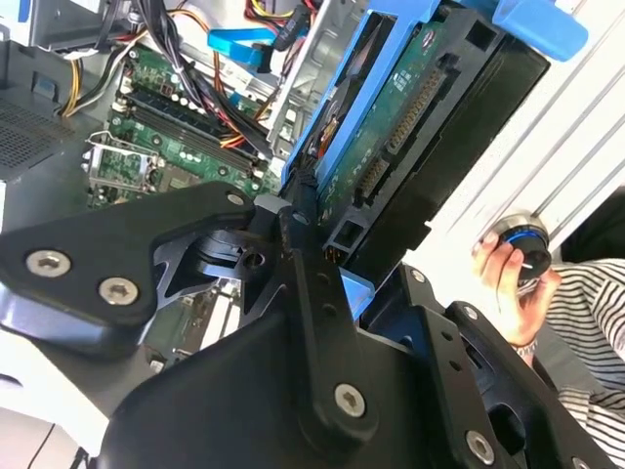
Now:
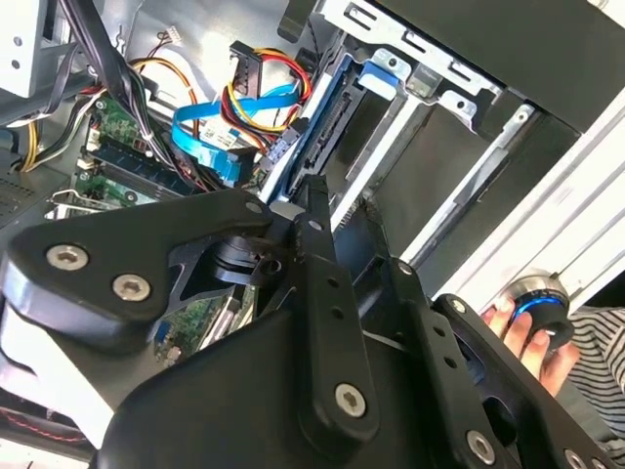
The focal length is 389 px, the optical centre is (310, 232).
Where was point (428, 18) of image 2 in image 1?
out of view
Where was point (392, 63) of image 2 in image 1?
out of view
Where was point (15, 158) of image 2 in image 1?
[56, 106]
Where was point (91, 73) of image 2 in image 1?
[129, 21]
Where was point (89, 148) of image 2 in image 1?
[123, 91]
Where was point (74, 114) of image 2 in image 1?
[110, 63]
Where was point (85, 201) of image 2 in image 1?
[117, 142]
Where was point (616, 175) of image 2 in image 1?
[585, 116]
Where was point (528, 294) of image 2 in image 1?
[511, 230]
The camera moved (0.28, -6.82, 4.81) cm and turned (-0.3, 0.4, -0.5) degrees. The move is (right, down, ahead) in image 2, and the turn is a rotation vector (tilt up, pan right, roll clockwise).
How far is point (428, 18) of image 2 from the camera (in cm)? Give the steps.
Same point in image 1: out of view, so can't triangulate
Estimated depth ≈ 14.0 cm
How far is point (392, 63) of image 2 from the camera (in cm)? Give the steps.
Same point in image 1: out of view, so can't triangulate
Estimated depth ≈ 16.2 cm
